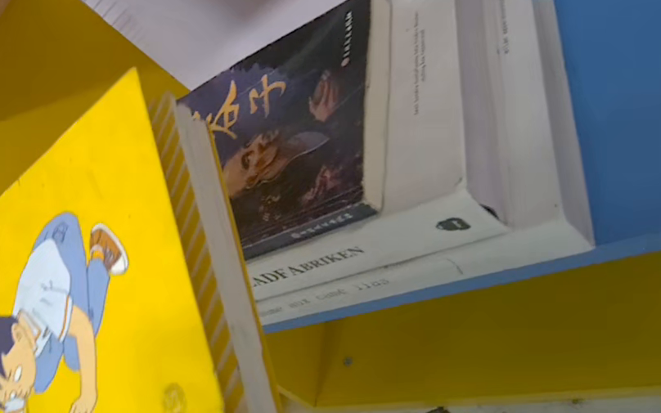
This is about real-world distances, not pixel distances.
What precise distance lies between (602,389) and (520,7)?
0.703 feet

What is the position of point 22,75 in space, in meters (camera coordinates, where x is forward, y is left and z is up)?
(0.366, 0.229, 0.093)

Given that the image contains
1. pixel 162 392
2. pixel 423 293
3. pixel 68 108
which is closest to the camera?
pixel 162 392

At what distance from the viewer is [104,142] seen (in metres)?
0.192

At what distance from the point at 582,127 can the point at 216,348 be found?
0.232 m

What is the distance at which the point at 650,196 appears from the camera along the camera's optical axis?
0.283 meters

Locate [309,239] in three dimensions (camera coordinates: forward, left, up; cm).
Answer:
(30.7, 1.4, -1.6)

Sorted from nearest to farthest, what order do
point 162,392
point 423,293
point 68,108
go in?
point 162,392 < point 423,293 < point 68,108

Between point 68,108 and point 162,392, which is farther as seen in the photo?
point 68,108

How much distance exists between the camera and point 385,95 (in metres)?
0.323

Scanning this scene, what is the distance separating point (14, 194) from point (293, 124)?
17.4 centimetres

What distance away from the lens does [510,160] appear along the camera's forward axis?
0.301m

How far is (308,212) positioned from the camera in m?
0.297

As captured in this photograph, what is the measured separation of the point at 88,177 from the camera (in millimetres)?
194

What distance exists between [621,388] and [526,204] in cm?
16.4

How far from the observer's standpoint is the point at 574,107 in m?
0.330

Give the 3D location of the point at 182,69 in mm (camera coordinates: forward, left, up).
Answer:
(627, 173, 151)

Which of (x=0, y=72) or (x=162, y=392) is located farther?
(x=0, y=72)

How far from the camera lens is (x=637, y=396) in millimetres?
394

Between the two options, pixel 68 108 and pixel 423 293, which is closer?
pixel 423 293

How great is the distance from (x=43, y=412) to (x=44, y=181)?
0.280 feet

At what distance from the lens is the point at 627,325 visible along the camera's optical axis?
407mm

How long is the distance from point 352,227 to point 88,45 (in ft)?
0.926
